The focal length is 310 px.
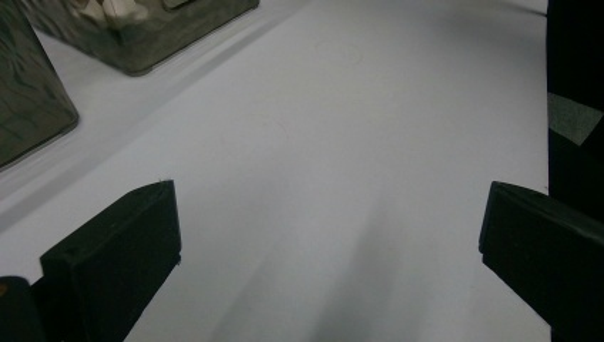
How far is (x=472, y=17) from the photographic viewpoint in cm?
33.4

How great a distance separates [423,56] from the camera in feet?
0.89

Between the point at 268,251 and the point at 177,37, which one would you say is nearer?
the point at 268,251

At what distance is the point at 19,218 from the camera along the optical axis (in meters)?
0.14

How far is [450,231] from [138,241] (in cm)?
15.1

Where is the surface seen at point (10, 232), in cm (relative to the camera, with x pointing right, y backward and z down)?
(-12.7, -13.4, 2.7)

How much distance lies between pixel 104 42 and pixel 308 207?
0.535 ft

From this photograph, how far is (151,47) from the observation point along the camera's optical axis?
20.0cm

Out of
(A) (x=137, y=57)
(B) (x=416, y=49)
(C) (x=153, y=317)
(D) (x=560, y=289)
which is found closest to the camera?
(D) (x=560, y=289)

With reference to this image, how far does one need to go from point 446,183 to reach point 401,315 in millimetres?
87

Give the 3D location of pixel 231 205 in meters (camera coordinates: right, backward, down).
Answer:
(-0.036, -0.157, 0.017)

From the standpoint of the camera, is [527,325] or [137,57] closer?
[527,325]

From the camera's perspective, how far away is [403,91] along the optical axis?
9.27 inches

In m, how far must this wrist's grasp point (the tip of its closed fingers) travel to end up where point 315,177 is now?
0.06

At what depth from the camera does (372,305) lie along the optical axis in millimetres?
136

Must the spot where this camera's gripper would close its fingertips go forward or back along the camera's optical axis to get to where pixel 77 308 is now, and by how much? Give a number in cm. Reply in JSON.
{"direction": "back", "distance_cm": 5.9}

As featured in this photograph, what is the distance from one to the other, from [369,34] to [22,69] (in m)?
0.25

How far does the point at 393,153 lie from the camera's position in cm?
19.4

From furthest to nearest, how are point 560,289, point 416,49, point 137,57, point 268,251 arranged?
point 416,49 → point 137,57 → point 268,251 → point 560,289

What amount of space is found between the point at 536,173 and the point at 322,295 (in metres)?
0.17

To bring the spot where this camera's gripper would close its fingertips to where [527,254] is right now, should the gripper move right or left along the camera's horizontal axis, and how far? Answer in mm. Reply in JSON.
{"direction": "right", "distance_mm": 40}

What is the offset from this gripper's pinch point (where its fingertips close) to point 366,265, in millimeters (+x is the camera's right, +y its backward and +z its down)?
(21, -33, 37)

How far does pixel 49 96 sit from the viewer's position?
153 mm

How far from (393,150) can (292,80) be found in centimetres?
8.9

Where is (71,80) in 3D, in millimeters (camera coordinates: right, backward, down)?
(-147, -196, -58)

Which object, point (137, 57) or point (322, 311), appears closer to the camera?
point (322, 311)

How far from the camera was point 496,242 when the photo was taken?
0.247 feet
